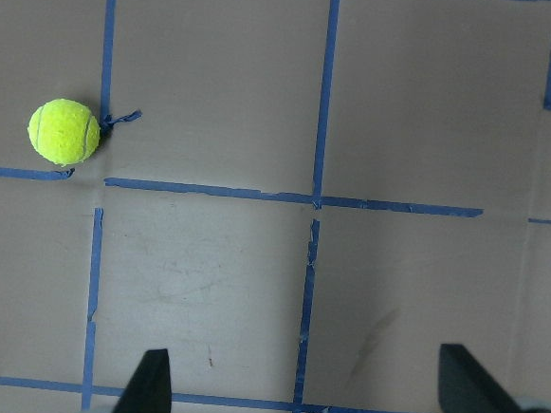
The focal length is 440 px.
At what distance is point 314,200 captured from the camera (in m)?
0.49

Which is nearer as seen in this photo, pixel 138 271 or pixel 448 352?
pixel 448 352

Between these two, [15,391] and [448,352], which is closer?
[448,352]

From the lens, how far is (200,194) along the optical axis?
484mm

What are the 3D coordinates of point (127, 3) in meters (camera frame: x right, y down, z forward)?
(-0.159, -0.219, 0.465)

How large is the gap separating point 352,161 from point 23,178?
1.195 feet

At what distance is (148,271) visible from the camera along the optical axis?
0.49 meters

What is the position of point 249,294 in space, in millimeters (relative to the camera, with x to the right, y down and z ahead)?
(-29, 99, 495)

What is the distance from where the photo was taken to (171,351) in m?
0.50

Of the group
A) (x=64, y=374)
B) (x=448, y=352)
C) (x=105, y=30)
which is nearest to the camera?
(x=448, y=352)

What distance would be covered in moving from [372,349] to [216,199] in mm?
245

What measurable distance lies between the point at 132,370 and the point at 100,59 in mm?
349

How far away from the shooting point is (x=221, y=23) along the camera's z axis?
0.47 meters

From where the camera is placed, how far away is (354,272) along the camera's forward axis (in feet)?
1.62

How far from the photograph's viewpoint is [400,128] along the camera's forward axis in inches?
18.96

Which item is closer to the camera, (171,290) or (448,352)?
(448,352)

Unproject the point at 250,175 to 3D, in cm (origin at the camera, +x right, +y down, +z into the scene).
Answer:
(-2.7, -3.5, 48.4)

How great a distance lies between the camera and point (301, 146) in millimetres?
482

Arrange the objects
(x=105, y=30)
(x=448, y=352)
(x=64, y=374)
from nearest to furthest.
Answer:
1. (x=448, y=352)
2. (x=105, y=30)
3. (x=64, y=374)

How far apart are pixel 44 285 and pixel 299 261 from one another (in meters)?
0.29

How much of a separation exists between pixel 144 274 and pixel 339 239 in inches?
8.71

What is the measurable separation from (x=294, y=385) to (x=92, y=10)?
471 mm

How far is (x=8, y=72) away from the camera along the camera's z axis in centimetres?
46.9
